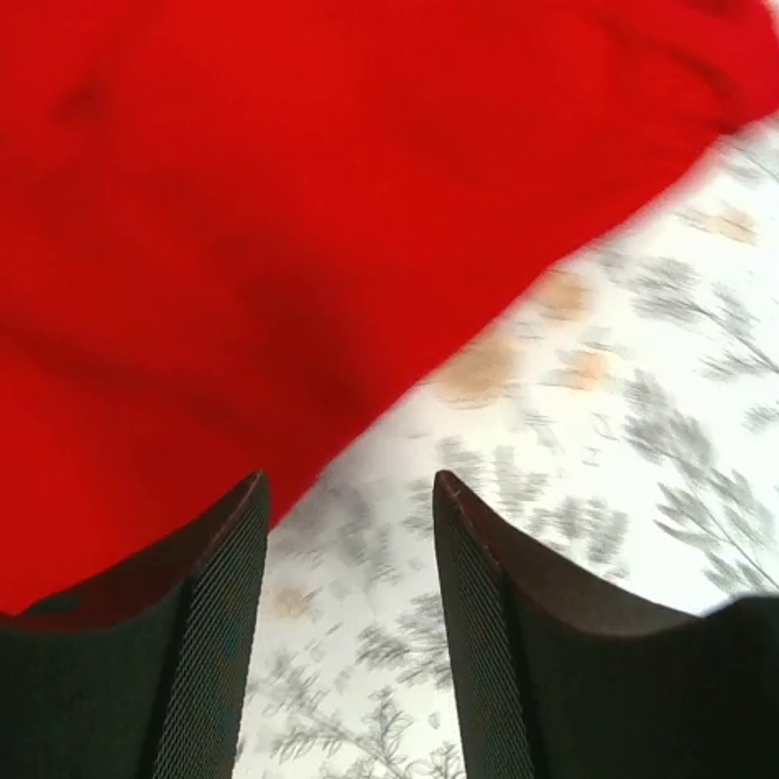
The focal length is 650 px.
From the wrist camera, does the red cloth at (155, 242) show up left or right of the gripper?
Left, I think.
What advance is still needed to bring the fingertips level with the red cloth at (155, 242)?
75mm forward.
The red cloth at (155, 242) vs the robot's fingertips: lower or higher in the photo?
In the photo, the red cloth at (155, 242) appears higher than the robot's fingertips.
